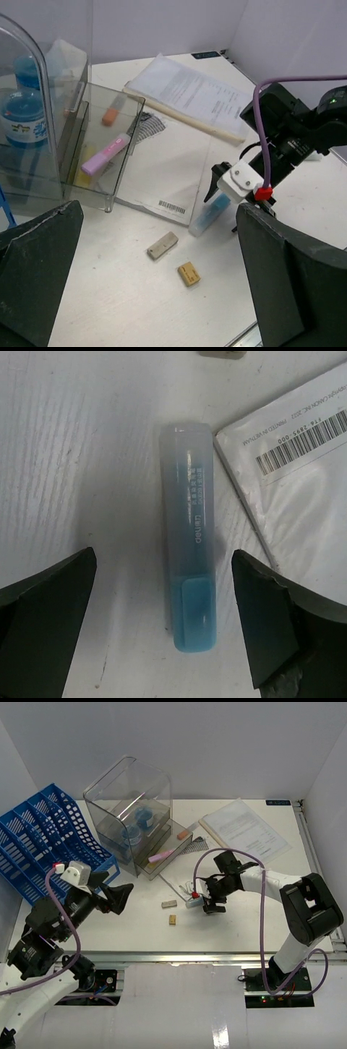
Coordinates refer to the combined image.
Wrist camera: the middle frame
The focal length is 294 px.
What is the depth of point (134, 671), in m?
0.166
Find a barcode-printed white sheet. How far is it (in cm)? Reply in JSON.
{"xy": [324, 481], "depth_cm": 15.2}
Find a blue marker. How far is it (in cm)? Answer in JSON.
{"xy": [191, 578], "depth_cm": 14.4}
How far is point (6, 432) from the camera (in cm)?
13.2
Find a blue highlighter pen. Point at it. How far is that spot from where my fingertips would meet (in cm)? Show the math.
Where the fingertips would meet: at (162, 555), depth ≈ 14.9 cm
Blue highlighter pen: at (191, 537), depth ≈ 14.3 cm
Ahead = object depth - fingertip depth = 14.3 - 14.9 = -0.6 cm
Right of the fingertips ≈ 1.4 cm
Down from the fingertips ≈ -0.9 cm
Straight-line distance = sqrt(ahead^2 + right^2 + down^2) = sqrt((-0.6)^2 + 1.4^2 + (-0.9)^2) = 1.8 cm
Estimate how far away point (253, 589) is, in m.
0.111
